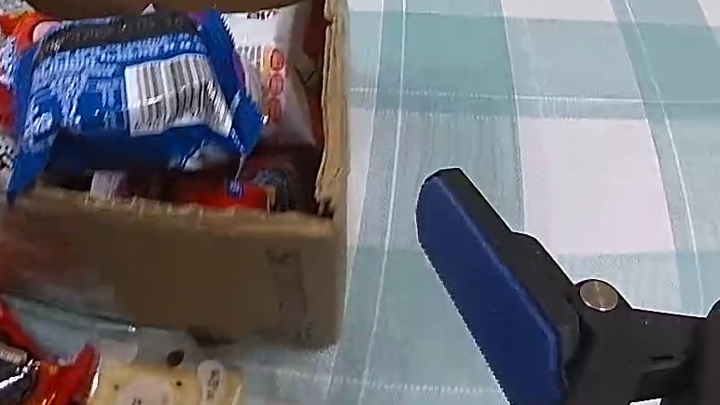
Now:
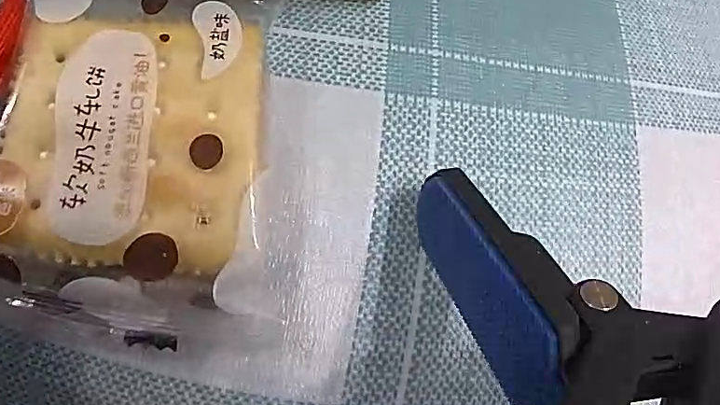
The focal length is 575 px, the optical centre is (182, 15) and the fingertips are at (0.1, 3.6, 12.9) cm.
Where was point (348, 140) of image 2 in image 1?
out of view
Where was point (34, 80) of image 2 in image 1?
[99, 400]
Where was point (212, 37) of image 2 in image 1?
[208, 385]
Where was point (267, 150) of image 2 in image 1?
out of view
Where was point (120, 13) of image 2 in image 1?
[153, 364]
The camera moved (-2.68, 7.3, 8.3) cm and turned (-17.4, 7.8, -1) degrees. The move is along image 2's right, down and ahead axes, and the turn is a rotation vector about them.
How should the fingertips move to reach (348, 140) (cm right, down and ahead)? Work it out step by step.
In image 1: out of view, so can't triangulate
Depth ≈ 13.6 cm
Right of the camera ≈ 4.1 cm
Down from the camera ≈ 3.1 cm
Offset = (right, down, depth) - fingertips = (4.1, 3.1, 13.6) - (0.1, 3.6, 12.9) = (4.0, -0.5, 0.7) cm
Between the fingers? maybe
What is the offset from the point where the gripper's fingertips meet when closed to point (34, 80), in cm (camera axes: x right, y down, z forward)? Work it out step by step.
In image 1: (99, 400)
Lens distortion: too large to triangulate
Depth ≈ 13.6 cm
Right of the camera = (x - centre x) × depth / focal length = (34 - 182) × 13.6 / 575 = -3.5 cm
Down from the camera = (y - centre y) × depth / focal length = (80 - 15) × 13.6 / 575 = 1.5 cm
Offset = (right, down, depth) - fingertips = (-3.5, 1.5, 13.6) - (0.1, 3.6, 12.9) = (-3.6, -2.1, 0.7) cm
Between the fingers? no
